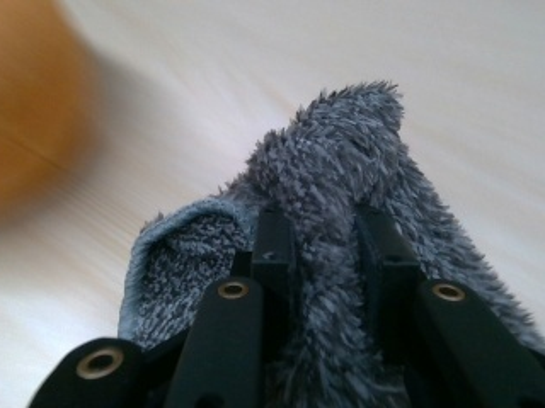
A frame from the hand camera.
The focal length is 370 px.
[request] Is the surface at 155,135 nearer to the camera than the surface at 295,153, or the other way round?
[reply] surface at 295,153
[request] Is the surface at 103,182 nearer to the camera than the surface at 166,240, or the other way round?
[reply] surface at 166,240
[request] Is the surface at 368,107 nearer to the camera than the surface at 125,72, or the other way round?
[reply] surface at 368,107
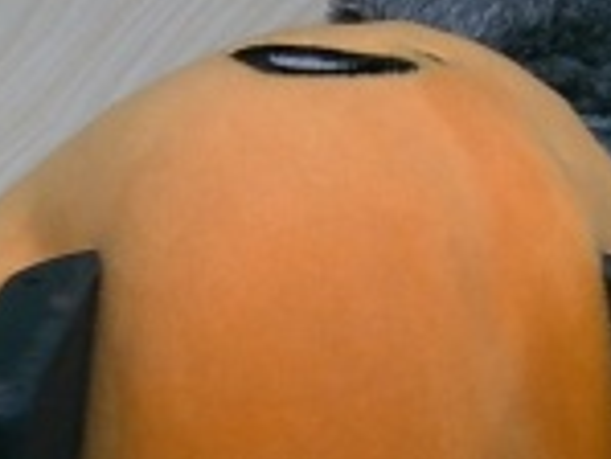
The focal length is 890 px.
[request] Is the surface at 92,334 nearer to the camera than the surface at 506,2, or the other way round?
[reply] surface at 92,334
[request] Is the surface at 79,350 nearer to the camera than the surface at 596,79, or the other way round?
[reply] surface at 79,350
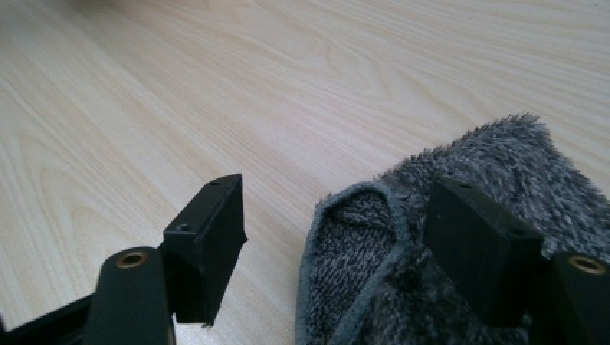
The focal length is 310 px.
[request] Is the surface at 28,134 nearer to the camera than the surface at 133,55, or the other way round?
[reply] surface at 28,134
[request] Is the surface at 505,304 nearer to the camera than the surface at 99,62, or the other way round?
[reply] surface at 505,304
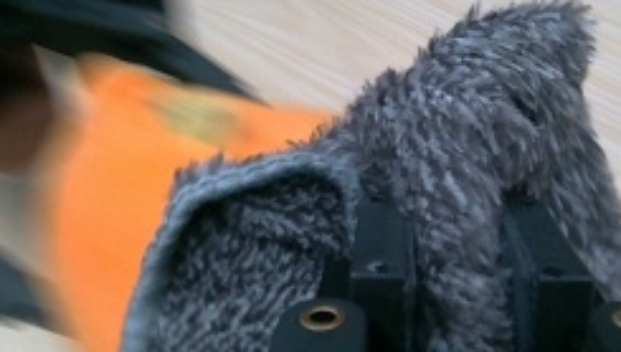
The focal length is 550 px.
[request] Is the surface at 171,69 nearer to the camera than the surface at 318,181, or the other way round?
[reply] surface at 318,181
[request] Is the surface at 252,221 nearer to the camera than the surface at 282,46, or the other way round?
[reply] surface at 252,221
